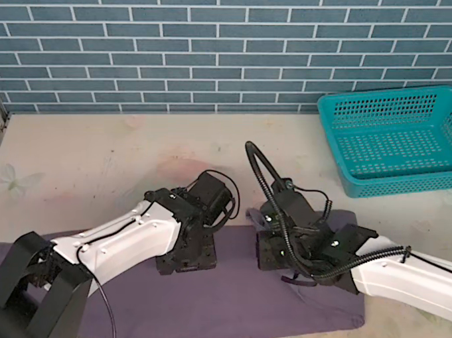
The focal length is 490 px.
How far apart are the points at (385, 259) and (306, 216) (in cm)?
13.4
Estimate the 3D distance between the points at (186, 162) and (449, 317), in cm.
71.4
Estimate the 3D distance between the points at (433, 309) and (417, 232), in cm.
51.5
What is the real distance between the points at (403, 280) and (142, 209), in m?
0.325
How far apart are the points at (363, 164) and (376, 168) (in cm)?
3.1
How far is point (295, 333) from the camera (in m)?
0.880
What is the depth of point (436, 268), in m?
0.540
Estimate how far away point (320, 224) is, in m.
0.682
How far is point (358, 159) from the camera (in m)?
1.151
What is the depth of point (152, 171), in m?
1.124
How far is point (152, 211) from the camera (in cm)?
64.1
